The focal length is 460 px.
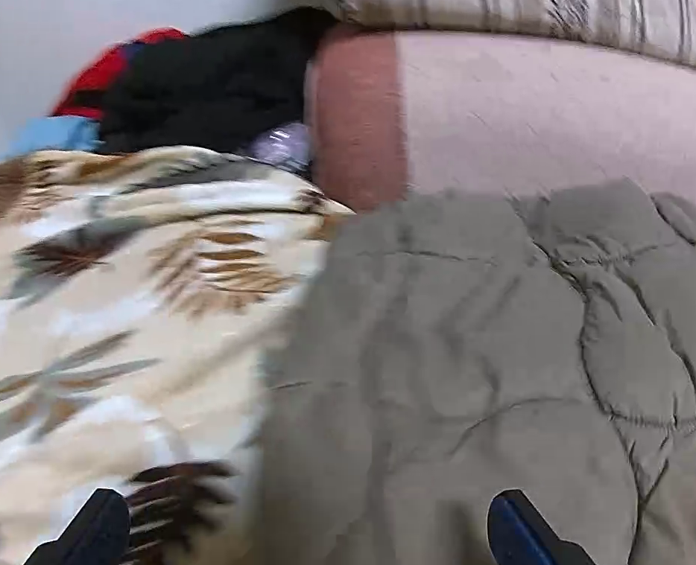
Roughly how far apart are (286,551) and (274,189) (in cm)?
38.2

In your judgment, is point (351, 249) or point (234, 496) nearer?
point (234, 496)

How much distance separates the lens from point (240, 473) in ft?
0.726

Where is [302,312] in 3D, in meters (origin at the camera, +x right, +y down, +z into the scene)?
(-0.022, 0.014, 0.222)

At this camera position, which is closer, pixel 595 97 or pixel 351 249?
pixel 351 249

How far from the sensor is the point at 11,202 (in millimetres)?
513

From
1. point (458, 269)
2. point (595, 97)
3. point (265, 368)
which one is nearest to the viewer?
point (458, 269)

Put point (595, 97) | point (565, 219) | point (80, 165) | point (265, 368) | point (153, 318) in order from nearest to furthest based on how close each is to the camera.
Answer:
point (565, 219) < point (265, 368) < point (153, 318) < point (595, 97) < point (80, 165)

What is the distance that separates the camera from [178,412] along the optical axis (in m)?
0.249

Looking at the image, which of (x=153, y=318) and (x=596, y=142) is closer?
(x=153, y=318)

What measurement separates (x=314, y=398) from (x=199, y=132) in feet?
1.438

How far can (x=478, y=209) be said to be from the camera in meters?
0.254

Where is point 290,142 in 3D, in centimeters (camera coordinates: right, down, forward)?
(-6.3, -16.5, 51.7)

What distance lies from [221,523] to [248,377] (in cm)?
10.1

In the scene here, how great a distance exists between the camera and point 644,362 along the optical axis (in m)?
0.153

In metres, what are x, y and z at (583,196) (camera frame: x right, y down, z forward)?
(0.149, -0.060, 0.263)

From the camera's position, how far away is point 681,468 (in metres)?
0.118

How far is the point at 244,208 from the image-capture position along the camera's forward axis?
17.15 inches

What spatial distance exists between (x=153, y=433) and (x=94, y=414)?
44 millimetres

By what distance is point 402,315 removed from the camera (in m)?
0.192

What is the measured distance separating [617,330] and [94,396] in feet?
1.003

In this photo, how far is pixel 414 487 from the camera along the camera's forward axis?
127 mm

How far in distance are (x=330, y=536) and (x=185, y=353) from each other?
0.688 ft
